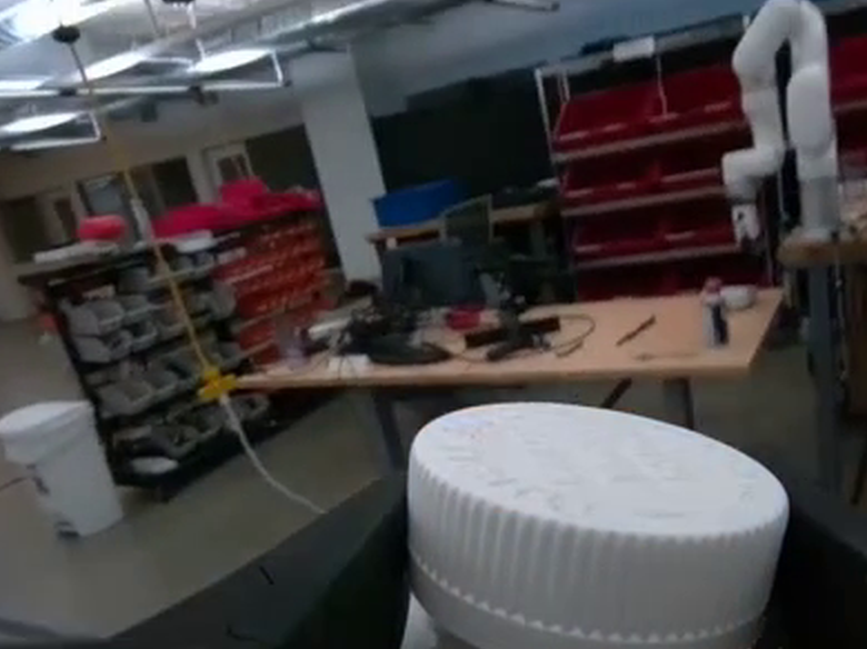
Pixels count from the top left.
Work out how far left or right the large white plastic medicine bottle seen at [592, 563] is from the claw.
=> Left 0.3 centimetres.
Tell me how far into the scene the large white plastic medicine bottle seen at [592, 563] sits, measured from the camera.
=> Approximately 7.5 centimetres.
